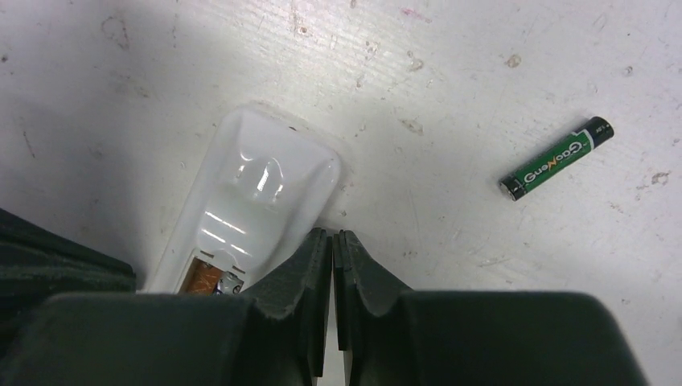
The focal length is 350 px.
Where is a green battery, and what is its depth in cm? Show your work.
Pixel: (593, 134)
Opposite edges: (505, 192), (608, 123)
Size in pixels = sqrt((608 - 505)**2 + (192 - 123)**2) = 124 px
Real size ~ 4.4 cm
Distance from the camera = focal length * real size / size in pixels = 350 * 4.4 / 124 = 12.4 cm
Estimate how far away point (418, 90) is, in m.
0.136
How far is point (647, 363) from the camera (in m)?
0.159
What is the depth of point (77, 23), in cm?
13.5
